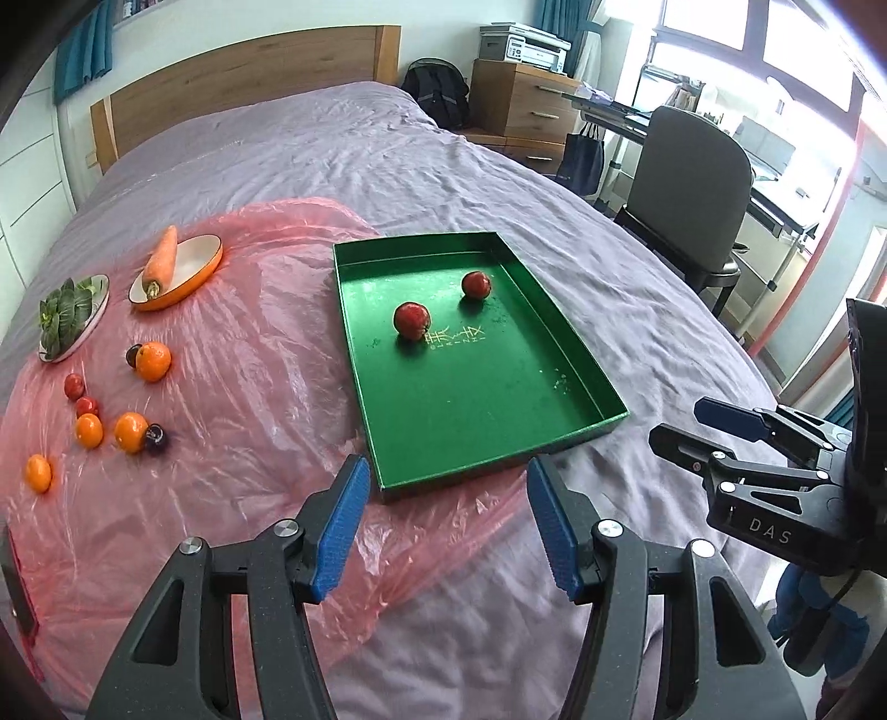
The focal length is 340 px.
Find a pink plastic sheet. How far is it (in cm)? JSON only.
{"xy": [256, 403], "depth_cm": 26.2}
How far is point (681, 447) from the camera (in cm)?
14.2
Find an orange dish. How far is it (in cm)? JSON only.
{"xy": [198, 256], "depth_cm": 39.9}
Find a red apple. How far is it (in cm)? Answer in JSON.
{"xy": [411, 316], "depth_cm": 31.2}
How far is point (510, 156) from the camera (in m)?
1.478
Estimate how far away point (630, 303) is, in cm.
40.2
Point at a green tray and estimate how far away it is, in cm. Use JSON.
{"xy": [500, 383], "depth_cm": 31.3}
